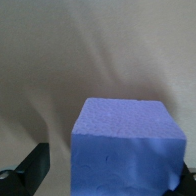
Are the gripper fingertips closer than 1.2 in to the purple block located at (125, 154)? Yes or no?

No

